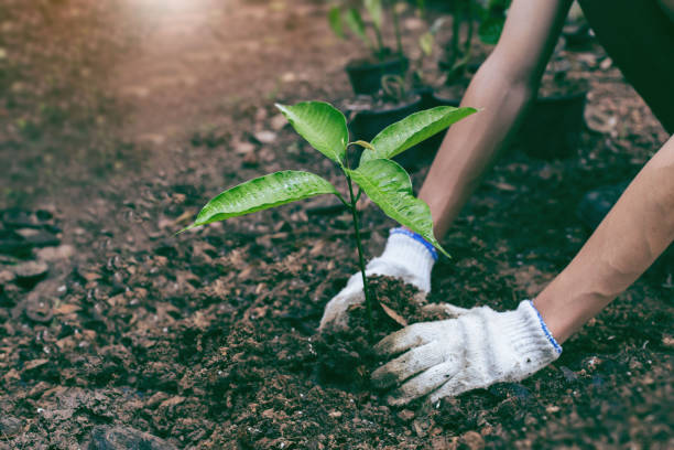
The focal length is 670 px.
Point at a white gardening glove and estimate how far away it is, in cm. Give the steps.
Location: (465, 353)
Opposite edges: (372, 373), (551, 335)
Size in the image = √((551 - 372)² + (373 - 335)²) = 183 px
True size ≈ 19.7 cm
Distance = focal length × true size / size in the image = 670 × 19.7 / 183 = 72.1 cm
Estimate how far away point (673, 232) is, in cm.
64.9
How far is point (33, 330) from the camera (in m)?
0.897
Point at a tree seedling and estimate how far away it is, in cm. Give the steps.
Location: (366, 174)
Opposite edges: (183, 229), (474, 110)
Size in the image = √((474 - 183)² + (229 - 110)²) = 314 px
True size ≈ 29.1 cm
Distance = focal length × true size / size in the image = 670 × 29.1 / 314 = 62.1 cm
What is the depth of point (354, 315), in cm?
79.1
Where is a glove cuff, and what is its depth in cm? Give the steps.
Location: (531, 335)
Opposite edges: (515, 310), (547, 363)
Size in the image = √((547 - 515)² + (363 - 310)²) = 62 px
True size ≈ 6.6 cm
Distance = focal length × true size / size in the image = 670 × 6.6 / 62 = 71.3 cm
